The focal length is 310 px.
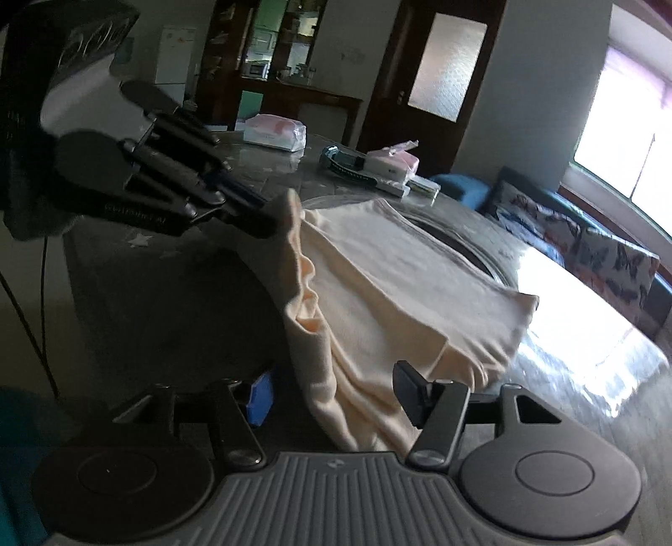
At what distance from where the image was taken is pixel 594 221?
1552 mm

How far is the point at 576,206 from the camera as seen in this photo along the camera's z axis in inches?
62.69

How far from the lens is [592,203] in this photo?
1847 millimetres

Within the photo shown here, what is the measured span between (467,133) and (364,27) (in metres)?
1.359

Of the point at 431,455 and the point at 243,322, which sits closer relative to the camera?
the point at 431,455

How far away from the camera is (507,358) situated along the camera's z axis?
244mm

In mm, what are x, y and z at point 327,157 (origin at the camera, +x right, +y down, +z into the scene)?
(-15, -249, 547)

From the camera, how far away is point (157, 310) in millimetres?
203

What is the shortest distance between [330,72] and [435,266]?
2808 mm

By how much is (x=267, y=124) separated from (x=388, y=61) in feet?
7.272

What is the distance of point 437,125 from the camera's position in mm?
2204

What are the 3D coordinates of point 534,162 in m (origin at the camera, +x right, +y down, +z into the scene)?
(1.370, -0.888, 1.704)

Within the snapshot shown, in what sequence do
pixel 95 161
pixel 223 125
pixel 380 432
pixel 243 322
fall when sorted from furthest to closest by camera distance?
pixel 223 125, pixel 243 322, pixel 380 432, pixel 95 161

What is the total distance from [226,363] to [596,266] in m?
2.081

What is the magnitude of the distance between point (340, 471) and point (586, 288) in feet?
2.276

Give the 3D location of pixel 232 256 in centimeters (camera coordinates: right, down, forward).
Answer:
(-9.4, -3.2, 27.4)

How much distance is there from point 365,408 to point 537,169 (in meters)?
2.252

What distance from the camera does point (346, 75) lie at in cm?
229.9

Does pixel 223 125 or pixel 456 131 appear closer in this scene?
pixel 456 131

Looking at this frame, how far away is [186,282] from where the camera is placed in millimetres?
233

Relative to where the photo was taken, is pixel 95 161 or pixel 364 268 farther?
pixel 364 268

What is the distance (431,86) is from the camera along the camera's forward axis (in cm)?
220.3

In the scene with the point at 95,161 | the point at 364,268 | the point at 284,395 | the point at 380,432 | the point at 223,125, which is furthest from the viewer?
the point at 223,125
